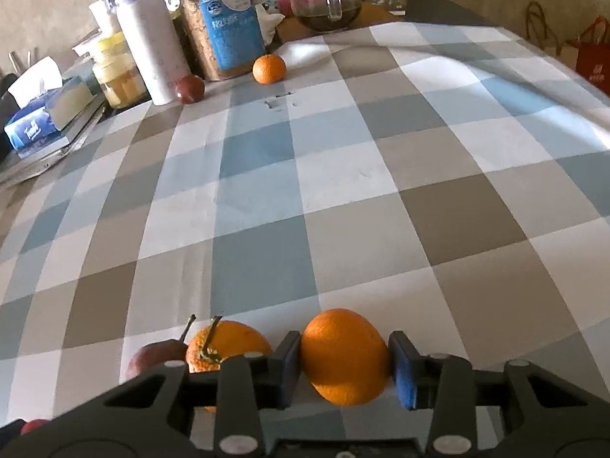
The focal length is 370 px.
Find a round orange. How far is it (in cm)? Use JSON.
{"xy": [344, 357], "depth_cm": 12.0}
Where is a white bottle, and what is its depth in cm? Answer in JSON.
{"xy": [142, 11], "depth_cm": 30.5}
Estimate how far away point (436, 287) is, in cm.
18.5
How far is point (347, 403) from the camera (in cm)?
12.5
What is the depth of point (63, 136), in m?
0.39
